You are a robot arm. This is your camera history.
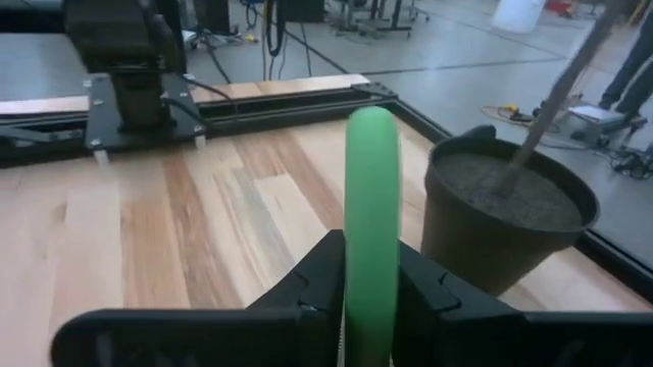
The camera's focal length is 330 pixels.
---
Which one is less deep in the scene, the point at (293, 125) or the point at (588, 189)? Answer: the point at (588, 189)
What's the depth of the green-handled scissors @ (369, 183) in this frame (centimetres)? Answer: 6.9 cm
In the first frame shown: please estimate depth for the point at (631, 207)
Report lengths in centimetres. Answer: 198.9 cm
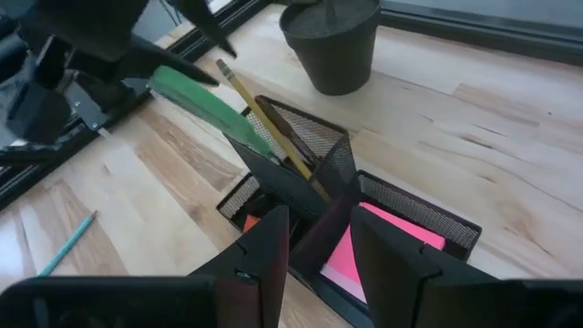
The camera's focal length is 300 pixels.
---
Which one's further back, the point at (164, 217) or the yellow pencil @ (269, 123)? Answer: the point at (164, 217)
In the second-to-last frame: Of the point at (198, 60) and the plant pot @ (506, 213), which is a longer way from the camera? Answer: the point at (198, 60)
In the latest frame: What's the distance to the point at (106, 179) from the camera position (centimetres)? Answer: 43.0 cm
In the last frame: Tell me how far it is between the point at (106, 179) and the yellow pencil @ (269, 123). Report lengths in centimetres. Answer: 31.3 cm
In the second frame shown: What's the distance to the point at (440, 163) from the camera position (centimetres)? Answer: 30.0 cm
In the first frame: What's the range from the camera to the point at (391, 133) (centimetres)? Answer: 7.3 cm
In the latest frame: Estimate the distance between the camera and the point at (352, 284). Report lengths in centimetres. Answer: 24.9 cm
